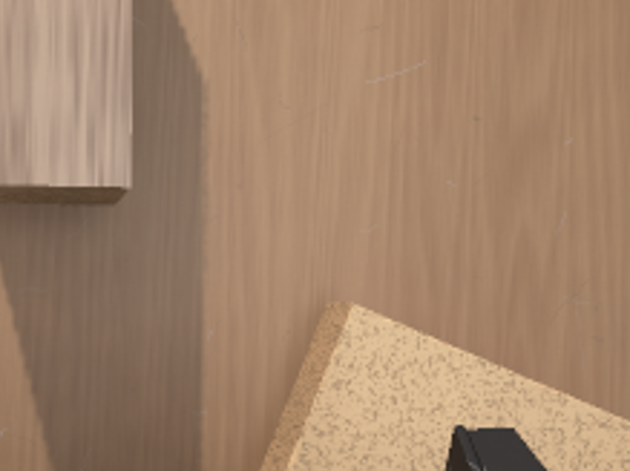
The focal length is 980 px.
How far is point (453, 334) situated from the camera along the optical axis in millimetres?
259

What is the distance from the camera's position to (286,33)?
0.25 metres

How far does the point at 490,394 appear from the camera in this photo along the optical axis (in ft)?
0.78

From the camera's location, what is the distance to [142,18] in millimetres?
240

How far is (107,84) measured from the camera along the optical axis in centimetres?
18.9

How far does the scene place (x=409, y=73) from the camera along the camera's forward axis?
10.17 inches

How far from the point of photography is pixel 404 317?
25.5 cm

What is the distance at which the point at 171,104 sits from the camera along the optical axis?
0.24 metres
